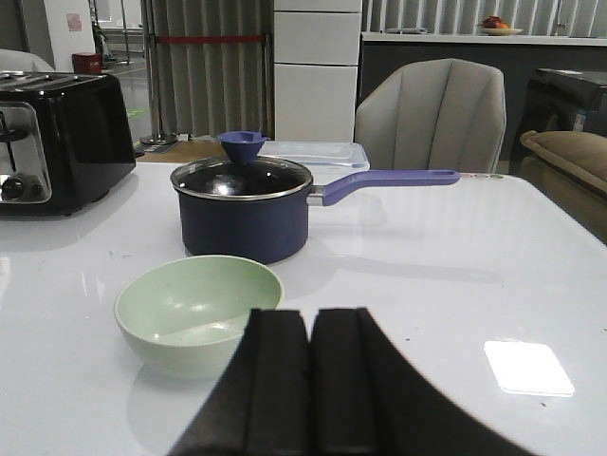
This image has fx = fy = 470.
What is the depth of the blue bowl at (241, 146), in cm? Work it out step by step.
Actual size: about 4.0 cm
Opposite edges: (242, 131), (242, 163)
Size in pixels = 163 - 131 = 32 px
Distance = focal length * actual size / size in pixels = 470 * 4.0 / 32 = 58.8 cm
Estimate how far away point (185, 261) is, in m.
0.447
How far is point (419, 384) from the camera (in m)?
0.082
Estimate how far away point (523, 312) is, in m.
0.477
